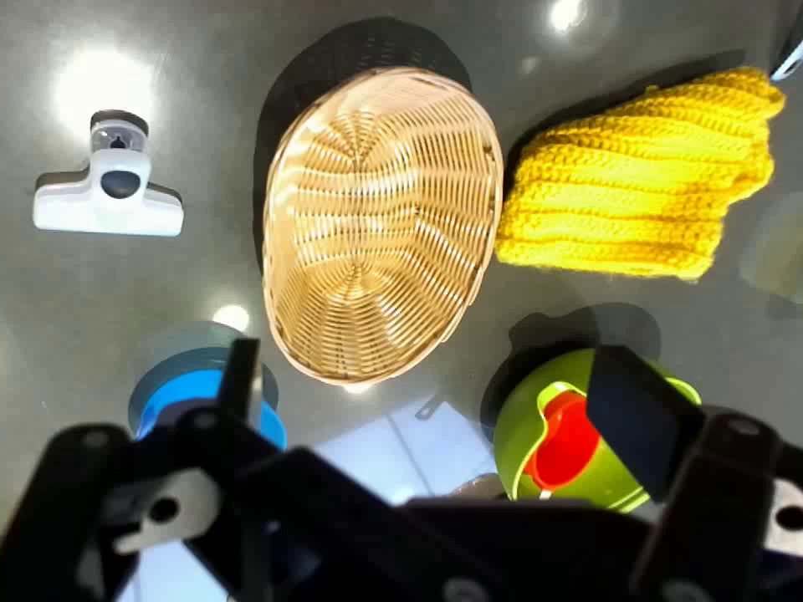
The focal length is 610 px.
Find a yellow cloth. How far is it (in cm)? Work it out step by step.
Pixel: (641, 179)
Endpoints: (631, 276), (648, 85)
Span in pixels = sqrt((648 - 631)**2 + (276 - 85)**2) = 192 px
Real span ~ 13.7 cm
Depth = focal length * real span / span in pixels = 610 * 13.7 / 192 = 43.5 cm
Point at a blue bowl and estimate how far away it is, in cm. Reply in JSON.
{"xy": [189, 387], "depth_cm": 46.1}
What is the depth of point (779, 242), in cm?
58.7
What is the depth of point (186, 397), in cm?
45.8
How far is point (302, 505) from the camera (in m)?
0.086
